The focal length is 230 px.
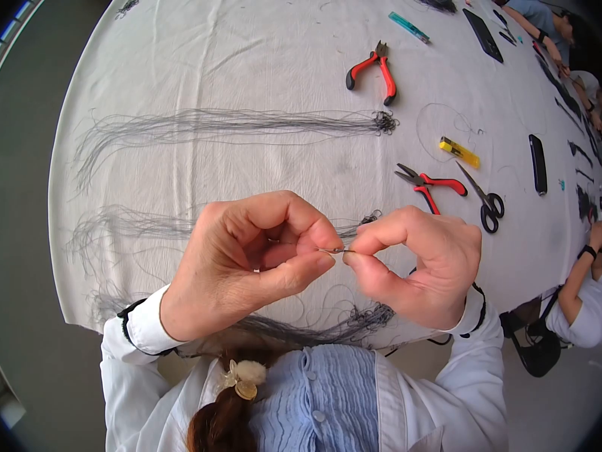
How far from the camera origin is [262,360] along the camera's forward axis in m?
0.220

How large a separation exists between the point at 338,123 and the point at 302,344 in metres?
0.282

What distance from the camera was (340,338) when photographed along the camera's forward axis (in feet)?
0.905

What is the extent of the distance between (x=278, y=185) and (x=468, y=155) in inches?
11.56

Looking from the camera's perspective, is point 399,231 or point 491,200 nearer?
point 399,231

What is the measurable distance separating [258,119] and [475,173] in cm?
33.2

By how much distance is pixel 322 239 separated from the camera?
12.5cm

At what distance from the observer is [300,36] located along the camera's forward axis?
251mm

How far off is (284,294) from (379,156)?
8.80 inches

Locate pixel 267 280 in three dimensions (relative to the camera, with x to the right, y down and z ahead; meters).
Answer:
(-0.017, 0.027, 0.114)

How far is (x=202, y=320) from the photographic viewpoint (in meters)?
0.110

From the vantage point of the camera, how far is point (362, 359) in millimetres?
222

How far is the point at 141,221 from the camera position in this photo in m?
0.249

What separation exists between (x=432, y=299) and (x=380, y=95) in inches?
10.56

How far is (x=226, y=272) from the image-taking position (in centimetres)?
11.5

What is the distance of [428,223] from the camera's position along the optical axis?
0.100m

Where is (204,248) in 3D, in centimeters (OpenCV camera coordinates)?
(-4.9, 1.1, 11.0)

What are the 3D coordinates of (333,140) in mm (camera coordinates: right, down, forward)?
(39, -103, 264)

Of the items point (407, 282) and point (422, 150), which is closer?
point (407, 282)

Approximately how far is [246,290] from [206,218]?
0.139 feet

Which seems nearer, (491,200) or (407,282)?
(407,282)
